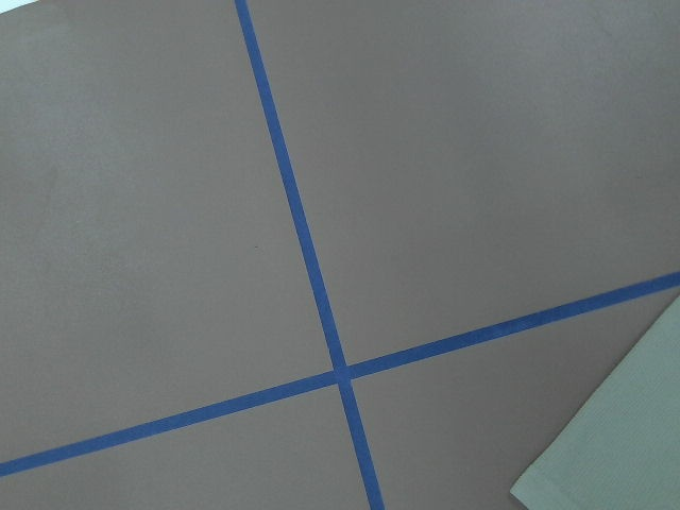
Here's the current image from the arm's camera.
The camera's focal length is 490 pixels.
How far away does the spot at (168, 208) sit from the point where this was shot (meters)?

0.405 m.

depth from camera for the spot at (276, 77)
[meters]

0.416 m.

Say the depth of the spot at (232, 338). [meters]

0.381 m.

